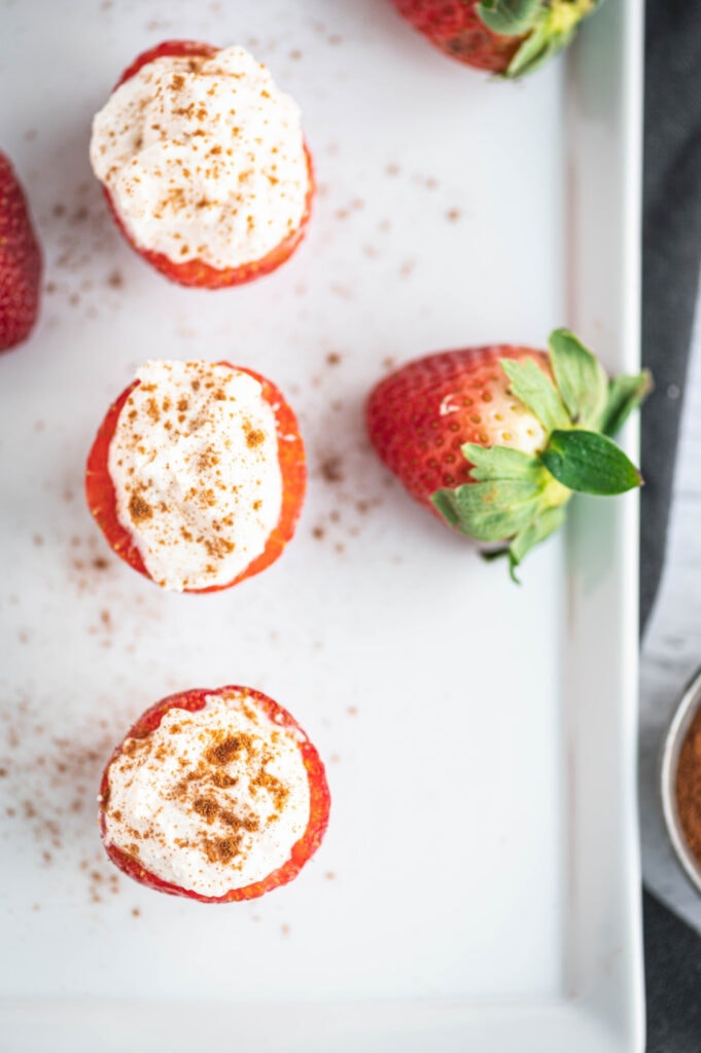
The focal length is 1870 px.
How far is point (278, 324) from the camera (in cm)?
34.6
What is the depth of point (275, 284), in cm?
34.6
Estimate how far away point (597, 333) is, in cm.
34.7
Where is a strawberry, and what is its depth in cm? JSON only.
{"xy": [506, 435], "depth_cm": 31.7}
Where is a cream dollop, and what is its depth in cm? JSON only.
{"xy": [196, 471], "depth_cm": 31.3}
